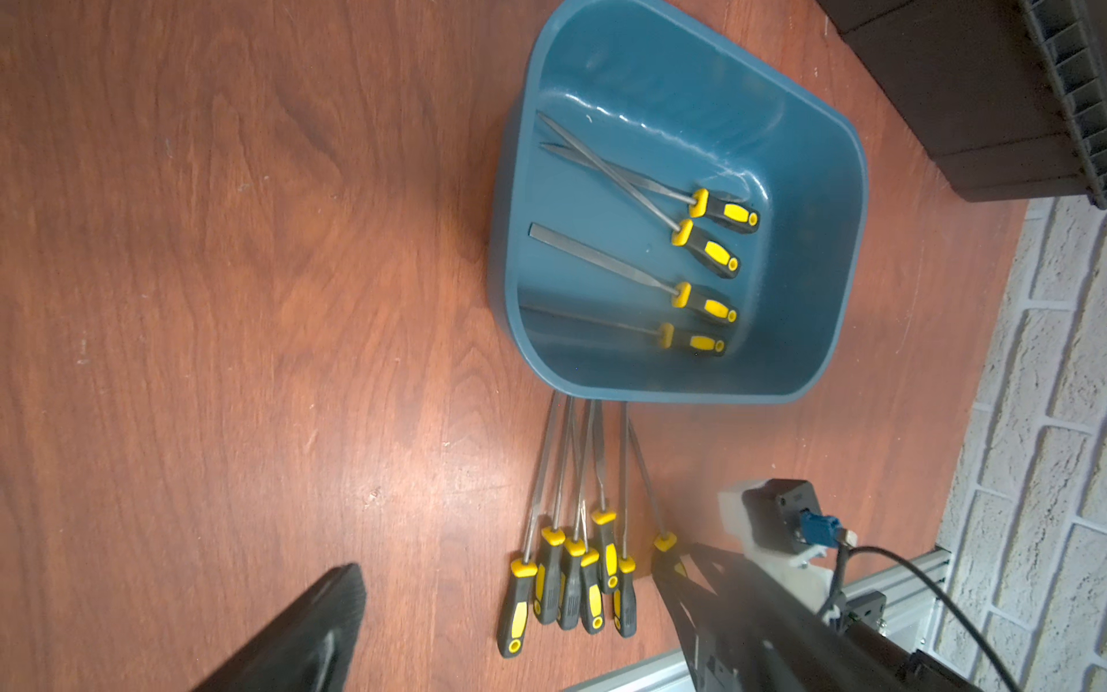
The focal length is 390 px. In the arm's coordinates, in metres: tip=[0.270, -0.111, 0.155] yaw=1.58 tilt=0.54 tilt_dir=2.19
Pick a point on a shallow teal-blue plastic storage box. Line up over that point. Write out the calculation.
Shallow teal-blue plastic storage box: pixel (678, 106)
Going straight down, the gripper lands at: (435, 404)
Error right in the picture ≈ 0.144 m
Error up in the picture ≈ 0.162 m
Picture right, in the arm's axes = (cos(yaw), sin(yaw)) = (cos(1.58), sin(1.58)) = (-0.009, 1.000)
Picture up, in the arm's axes = (-sin(yaw), cos(yaw)) = (-1.000, -0.009)
Move = error right · picture right + error up · picture up = 0.144 · (-0.009, 1.000) + 0.162 · (-1.000, -0.009) = (-0.163, 0.143) m
Target = tip + move = (0.270, -0.111) + (-0.163, 0.143) = (0.107, 0.032) m
Length of the move = √((-0.163)² + 0.143²) = 0.217 m
Lined up to begin with (within 0.02 m)? 0.217 ≥ 0.02, so no
